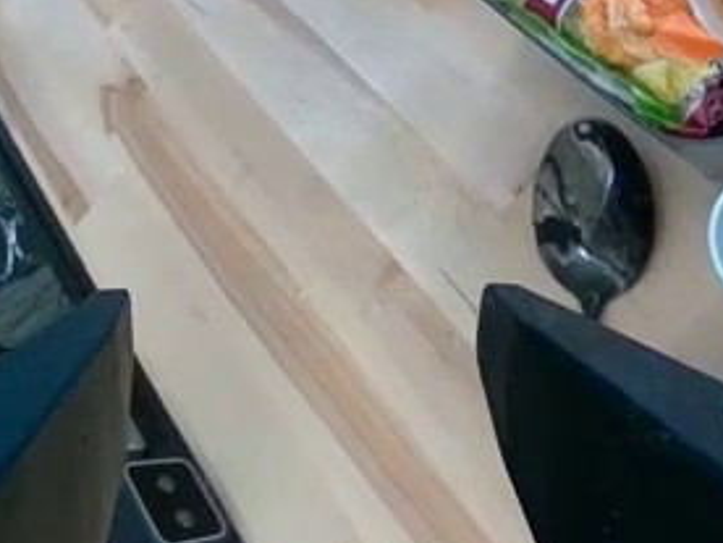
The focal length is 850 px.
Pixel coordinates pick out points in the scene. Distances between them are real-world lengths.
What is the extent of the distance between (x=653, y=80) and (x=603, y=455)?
206 millimetres

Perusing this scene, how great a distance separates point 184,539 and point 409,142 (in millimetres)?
200

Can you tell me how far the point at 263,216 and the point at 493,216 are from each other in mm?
119

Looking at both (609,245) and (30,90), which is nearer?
(609,245)

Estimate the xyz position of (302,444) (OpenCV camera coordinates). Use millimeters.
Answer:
(-28, 78, 395)

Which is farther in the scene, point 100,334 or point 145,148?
point 145,148

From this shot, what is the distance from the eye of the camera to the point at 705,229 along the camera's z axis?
1.083 feet

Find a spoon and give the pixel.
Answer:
(588, 216)

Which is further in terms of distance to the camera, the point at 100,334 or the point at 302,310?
the point at 302,310

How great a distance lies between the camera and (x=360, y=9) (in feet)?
1.368

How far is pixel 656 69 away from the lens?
0.264m

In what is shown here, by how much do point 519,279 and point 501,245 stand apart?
16 millimetres

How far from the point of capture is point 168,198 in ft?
1.503

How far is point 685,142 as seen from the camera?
26.7cm

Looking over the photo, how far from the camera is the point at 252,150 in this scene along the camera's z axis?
0.435 meters

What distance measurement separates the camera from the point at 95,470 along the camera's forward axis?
0.287ft

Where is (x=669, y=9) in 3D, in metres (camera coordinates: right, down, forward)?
(0.092, -0.080, 0.265)

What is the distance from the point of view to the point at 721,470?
0.223ft
